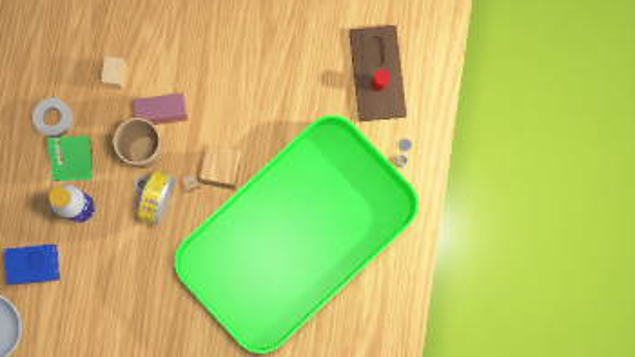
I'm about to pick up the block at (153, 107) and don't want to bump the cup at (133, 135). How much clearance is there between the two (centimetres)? 1.0
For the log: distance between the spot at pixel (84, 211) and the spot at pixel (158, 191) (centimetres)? 12.2
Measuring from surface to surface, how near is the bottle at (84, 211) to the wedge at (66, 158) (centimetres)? 2.4
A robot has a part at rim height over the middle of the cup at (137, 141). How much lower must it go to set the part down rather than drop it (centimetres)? 8.1
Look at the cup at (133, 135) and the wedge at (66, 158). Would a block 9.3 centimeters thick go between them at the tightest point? No
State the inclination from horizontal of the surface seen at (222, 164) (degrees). 0
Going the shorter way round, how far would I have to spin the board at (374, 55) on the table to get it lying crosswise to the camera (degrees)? 84
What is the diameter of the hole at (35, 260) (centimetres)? 2.9
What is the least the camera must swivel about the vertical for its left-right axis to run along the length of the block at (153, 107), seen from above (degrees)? 9
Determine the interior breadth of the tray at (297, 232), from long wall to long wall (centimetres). 21.8
